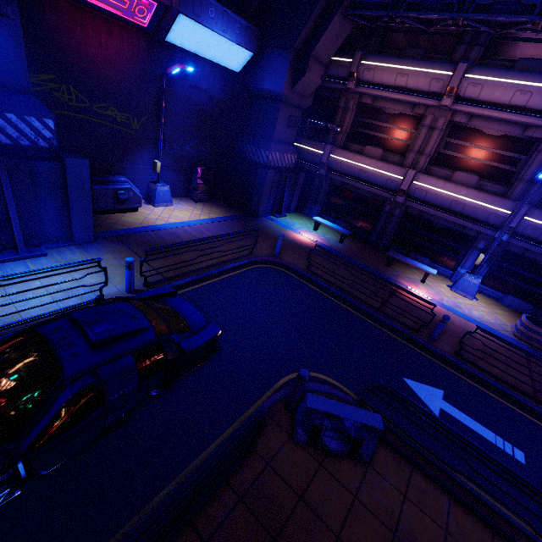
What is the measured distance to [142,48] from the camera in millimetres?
11133

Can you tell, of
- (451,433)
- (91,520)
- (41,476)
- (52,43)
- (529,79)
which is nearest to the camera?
(91,520)

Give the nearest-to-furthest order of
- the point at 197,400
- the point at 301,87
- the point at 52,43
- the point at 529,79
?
the point at 197,400
the point at 52,43
the point at 529,79
the point at 301,87

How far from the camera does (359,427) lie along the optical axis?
495 centimetres

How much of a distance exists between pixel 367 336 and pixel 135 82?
13.8 m

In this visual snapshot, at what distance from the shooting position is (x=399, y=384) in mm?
7465

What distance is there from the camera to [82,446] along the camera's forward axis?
3961mm

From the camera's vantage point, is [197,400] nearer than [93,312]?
No

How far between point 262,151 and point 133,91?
21.8 feet

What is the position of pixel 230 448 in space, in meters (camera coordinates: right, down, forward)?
(-0.54, 2.39, 3.65)

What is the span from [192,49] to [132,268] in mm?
11342

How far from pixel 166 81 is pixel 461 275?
690 inches

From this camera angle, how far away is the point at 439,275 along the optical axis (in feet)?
50.4

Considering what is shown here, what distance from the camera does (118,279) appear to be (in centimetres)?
805

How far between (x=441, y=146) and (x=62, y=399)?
57.9 feet

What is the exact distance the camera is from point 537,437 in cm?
706

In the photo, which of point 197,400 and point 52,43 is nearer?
point 197,400

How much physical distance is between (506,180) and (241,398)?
15.5 metres

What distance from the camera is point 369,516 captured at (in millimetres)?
4453

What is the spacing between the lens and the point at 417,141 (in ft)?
47.1

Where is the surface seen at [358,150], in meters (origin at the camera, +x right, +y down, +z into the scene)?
(5.33, -7.33, 16.47)

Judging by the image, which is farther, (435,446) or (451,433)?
(435,446)

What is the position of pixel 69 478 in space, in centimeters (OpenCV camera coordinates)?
(-304, 312, 409)
